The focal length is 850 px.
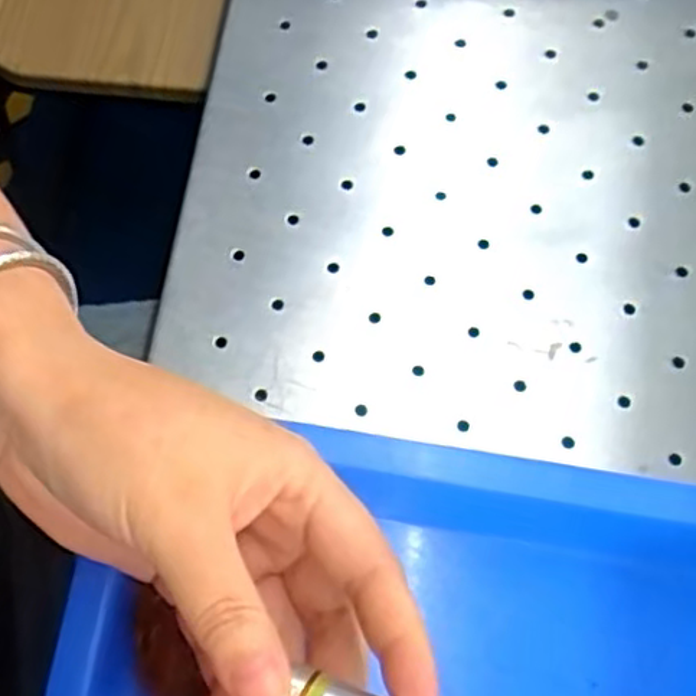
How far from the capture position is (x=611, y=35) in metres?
0.402

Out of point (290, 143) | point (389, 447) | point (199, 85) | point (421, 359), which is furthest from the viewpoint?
point (199, 85)

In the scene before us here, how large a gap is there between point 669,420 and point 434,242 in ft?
0.375

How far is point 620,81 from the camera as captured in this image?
0.392 m

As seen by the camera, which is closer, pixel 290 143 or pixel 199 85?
pixel 290 143

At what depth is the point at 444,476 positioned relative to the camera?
29.2 centimetres

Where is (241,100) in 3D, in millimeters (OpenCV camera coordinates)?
(-49, -109, 385)

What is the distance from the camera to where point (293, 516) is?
22.5cm

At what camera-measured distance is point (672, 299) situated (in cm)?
35.9

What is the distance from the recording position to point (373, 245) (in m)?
0.359

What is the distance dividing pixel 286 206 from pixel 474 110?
0.094 meters

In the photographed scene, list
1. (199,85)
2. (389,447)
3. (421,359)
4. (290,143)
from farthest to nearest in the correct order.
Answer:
1. (199,85)
2. (290,143)
3. (421,359)
4. (389,447)

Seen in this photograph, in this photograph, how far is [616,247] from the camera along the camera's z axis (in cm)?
36.3

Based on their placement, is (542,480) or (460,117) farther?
(460,117)

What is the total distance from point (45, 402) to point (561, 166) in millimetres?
249

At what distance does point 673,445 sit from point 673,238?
8.7 centimetres

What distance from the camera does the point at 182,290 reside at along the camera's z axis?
1.147 ft

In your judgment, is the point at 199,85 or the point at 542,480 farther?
the point at 199,85

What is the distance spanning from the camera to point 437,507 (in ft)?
0.985

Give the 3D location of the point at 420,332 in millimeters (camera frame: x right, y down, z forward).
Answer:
(27, -5, 344)

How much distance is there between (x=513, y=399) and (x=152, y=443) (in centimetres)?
17.2

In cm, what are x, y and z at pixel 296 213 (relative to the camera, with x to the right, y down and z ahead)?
(-2.3, -5.5, 35.9)

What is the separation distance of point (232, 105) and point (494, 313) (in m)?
0.149
